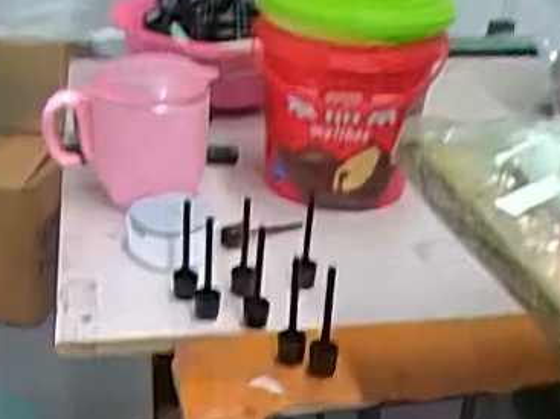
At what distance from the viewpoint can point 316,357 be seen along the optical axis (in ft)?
1.461

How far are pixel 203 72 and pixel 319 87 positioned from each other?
8.4cm

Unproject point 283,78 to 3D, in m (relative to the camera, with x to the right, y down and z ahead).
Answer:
(0.002, -0.085, 0.559)

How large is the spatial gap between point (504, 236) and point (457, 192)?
0.040 metres

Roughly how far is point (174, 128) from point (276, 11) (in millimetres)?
107

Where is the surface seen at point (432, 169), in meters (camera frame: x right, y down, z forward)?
(0.067, -0.017, 0.379)

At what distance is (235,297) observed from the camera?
0.521 metres

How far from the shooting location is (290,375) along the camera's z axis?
0.443m

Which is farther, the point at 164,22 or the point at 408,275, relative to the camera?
the point at 164,22

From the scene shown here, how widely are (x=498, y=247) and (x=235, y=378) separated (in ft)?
0.577

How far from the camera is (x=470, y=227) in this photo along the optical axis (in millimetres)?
337

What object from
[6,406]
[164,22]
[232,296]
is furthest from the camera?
[6,406]

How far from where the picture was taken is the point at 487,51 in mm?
970

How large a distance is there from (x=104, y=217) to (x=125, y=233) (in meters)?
0.051

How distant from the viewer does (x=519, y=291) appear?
316mm

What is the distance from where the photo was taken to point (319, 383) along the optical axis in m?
0.437

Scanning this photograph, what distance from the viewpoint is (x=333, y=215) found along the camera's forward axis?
2.018ft

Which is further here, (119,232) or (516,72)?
(516,72)

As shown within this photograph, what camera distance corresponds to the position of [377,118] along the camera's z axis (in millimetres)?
578

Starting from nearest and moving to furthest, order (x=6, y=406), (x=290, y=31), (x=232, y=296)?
(x=232, y=296), (x=290, y=31), (x=6, y=406)

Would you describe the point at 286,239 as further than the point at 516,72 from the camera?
No

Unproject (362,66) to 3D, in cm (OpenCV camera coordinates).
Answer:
(5.3, -9.2, 55.5)

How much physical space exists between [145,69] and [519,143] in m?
0.296
